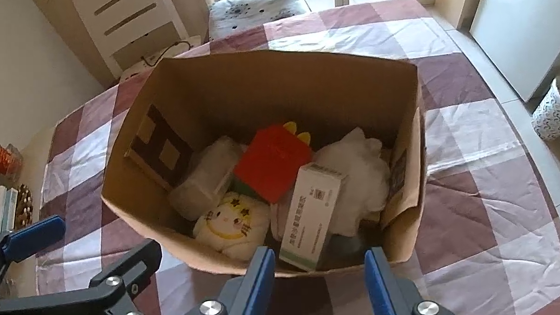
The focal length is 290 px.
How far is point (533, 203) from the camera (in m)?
0.306
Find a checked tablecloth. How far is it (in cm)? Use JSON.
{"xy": [487, 229], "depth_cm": 30.2}
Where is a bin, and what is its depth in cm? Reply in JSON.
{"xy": [556, 108], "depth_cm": 94.3}
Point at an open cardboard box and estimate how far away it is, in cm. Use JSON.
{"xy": [277, 75], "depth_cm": 23.2}
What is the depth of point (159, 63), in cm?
22.5
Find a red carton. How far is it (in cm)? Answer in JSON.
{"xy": [273, 159], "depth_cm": 24.3}
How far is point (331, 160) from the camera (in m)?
0.260
